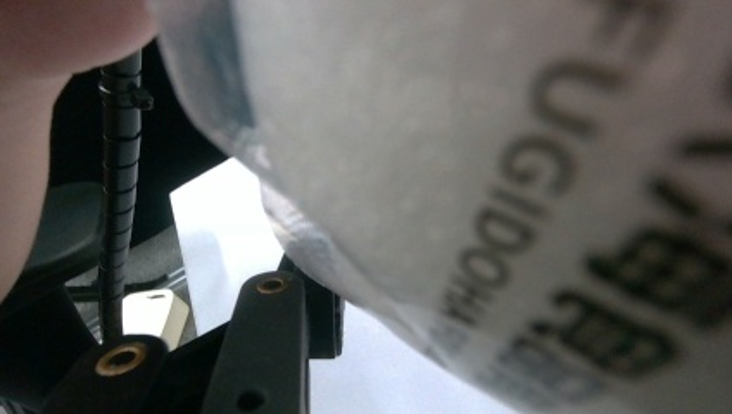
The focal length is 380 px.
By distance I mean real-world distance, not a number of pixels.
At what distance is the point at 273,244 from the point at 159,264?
120.8 cm

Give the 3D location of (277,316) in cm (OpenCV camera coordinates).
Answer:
(-1.8, 2.2, 7.5)

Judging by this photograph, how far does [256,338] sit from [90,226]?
0.219 metres

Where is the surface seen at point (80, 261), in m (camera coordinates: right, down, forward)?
(-0.166, 0.032, 0.217)

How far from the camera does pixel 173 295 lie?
3.766ft

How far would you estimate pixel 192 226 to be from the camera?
341 mm

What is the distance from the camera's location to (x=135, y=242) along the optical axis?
1.260 metres

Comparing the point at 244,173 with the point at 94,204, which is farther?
the point at 244,173

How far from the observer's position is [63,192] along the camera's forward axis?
0.826 ft

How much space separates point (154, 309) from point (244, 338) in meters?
1.237

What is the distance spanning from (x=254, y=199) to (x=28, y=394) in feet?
0.636

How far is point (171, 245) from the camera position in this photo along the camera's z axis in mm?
1331

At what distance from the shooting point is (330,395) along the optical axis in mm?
209

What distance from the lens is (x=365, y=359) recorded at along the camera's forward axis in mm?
216

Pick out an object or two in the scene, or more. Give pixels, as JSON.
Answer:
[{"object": "printed film", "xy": [518, 173]}]

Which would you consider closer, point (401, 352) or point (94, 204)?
point (401, 352)

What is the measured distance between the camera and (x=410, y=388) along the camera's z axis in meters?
0.199

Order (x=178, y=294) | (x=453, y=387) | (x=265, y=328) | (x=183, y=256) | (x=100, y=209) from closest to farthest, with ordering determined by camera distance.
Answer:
(x=265, y=328) → (x=453, y=387) → (x=100, y=209) → (x=183, y=256) → (x=178, y=294)
